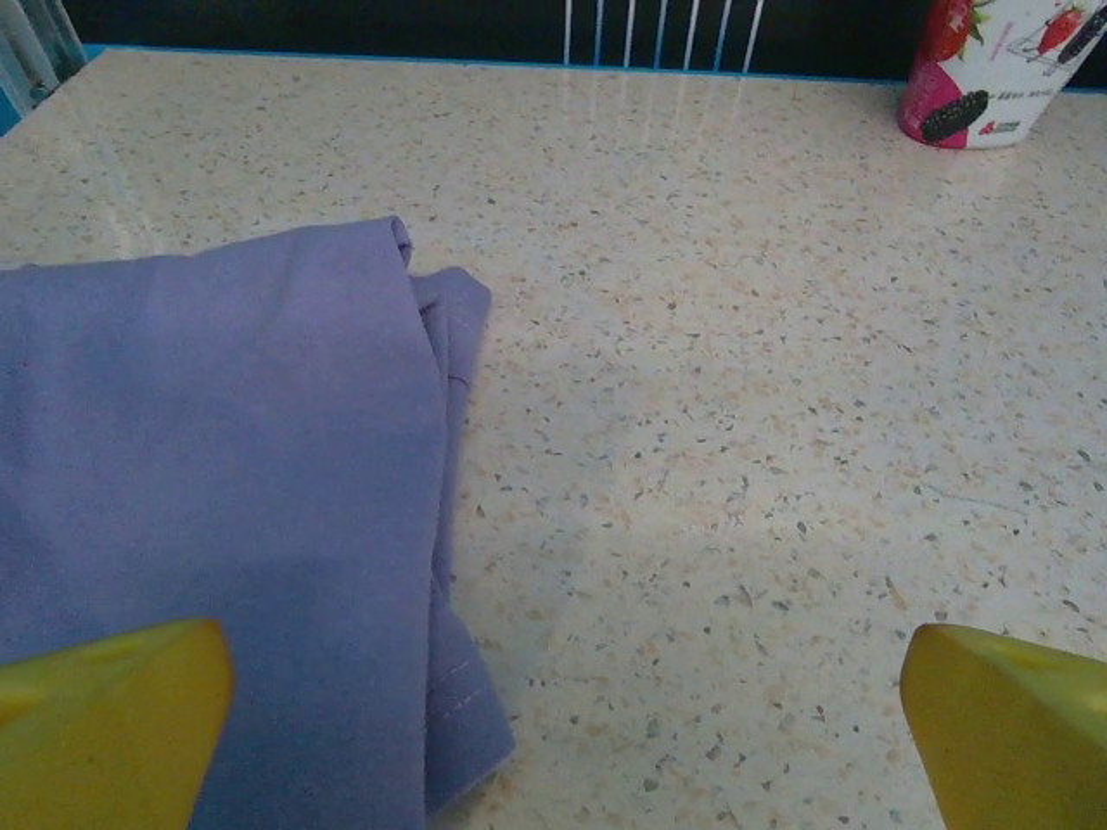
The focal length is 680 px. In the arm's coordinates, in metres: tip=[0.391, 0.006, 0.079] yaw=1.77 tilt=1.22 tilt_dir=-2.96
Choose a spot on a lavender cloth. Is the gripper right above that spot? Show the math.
Lavender cloth: at (232, 419)
Spot straight below the gripper: (547, 789)
Error right in the image: about -0.088 m
Error up in the image: about 0.082 m
Image right, in the arm's axes = (cos(yaw), sin(yaw)) = (cos(1.77), sin(1.77)) = (-0.198, 0.980)
Image up, in the arm's axes = (-sin(yaw), cos(yaw)) = (-0.980, -0.198)
Move = error right * image right + error up * image up = -0.088 * (-0.198, 0.980) + 0.082 * (-0.980, -0.198) = (-0.063, -0.102) m
Goal = tip + move = (0.391, 0.006) + (-0.063, -0.102) = (0.328, -0.096) m
Distance to move = sqrt((-0.063)^2 + (-0.102)^2) = 0.120 m
Lined up (within 0.02 m)? 0.120 >= 0.02, so no
